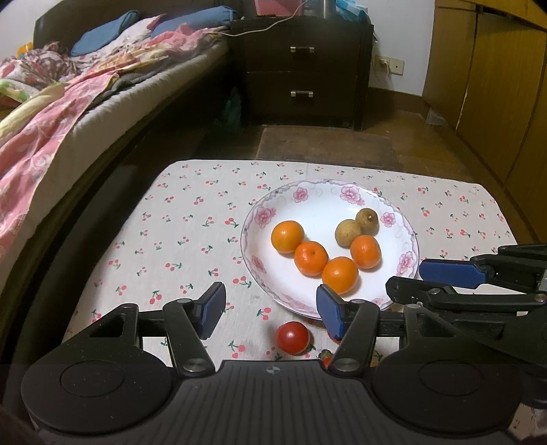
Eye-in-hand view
> Estimate how far from the lens the white floral plate @ (321, 202) is.
A. 32 centimetres
B. 20 centimetres
C. 82 centimetres
D. 51 centimetres
A.
> Tell me the depth offset from the spot at (55, 219) to the spot at (217, 148).
A. 25 centimetres
B. 66 centimetres
C. 15 centimetres
D. 40 centimetres
B.
> closer one? the spot at (196, 101) / the spot at (72, 332)
A. the spot at (72, 332)
B. the spot at (196, 101)
A.
> distance from camera to the spot at (336, 286)?
A. 13 centimetres
B. 8 centimetres
C. 37 centimetres
D. 22 centimetres
D.
> depth of the spot at (478, 121)
A. 47 centimetres
B. 71 centimetres
C. 21 centimetres
D. 31 centimetres
B.
> From where this photo was taken, how far away is the spot at (219, 100)?
A. 40 centimetres
B. 81 centimetres
C. 20 centimetres
B.
